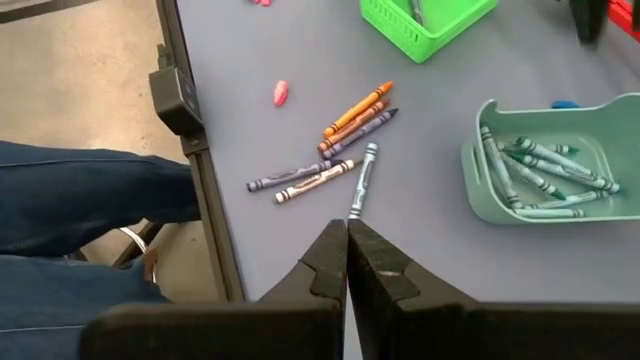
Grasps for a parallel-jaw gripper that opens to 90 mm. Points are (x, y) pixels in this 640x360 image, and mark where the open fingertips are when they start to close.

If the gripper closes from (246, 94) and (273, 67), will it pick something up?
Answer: No

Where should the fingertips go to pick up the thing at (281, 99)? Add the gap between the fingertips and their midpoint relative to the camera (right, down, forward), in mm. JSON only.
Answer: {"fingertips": [[266, 94], [296, 98]], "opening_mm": 32, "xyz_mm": [-39, -85, 333]}

